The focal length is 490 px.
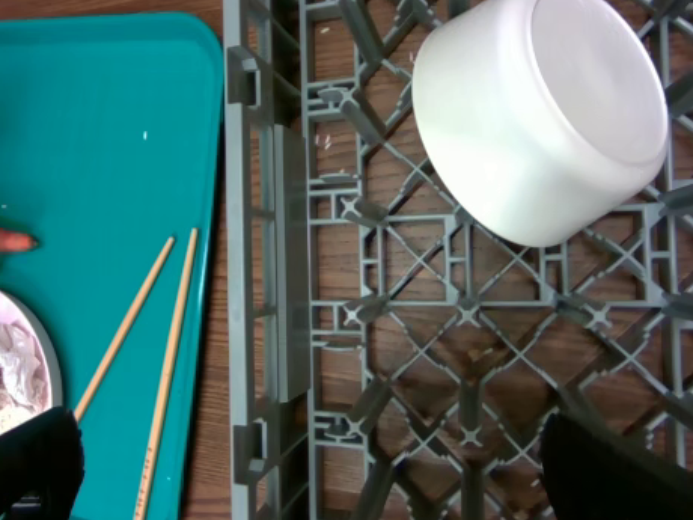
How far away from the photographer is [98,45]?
0.38 m

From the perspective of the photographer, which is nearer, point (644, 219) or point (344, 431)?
point (644, 219)

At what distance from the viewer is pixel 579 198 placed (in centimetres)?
19.6

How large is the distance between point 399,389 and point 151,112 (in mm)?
273

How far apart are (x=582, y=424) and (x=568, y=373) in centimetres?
22.4

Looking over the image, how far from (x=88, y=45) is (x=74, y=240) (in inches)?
6.26

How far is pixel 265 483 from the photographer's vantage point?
0.28m

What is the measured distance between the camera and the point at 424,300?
0.30 m

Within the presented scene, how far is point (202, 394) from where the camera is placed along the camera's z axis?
354mm

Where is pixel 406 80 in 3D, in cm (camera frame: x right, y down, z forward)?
(3.7, -11.2, 30.9)

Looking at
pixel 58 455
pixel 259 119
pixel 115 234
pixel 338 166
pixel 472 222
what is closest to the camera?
pixel 58 455

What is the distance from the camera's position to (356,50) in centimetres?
30.8

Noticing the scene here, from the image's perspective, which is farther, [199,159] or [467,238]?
[199,159]

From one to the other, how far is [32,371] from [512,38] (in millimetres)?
396

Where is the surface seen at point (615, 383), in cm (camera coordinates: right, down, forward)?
(15.1, 6.9, 28.5)

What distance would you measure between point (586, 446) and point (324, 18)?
1.041ft

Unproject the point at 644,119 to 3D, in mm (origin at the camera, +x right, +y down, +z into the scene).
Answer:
(120, -57, 205)

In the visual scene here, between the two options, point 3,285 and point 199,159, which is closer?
point 199,159

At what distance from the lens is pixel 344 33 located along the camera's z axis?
327 mm

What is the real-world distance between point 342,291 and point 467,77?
0.17m

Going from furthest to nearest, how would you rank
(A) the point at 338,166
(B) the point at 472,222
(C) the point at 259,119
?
(A) the point at 338,166 > (B) the point at 472,222 > (C) the point at 259,119

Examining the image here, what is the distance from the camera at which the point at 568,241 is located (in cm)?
28.8

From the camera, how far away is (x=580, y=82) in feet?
0.62
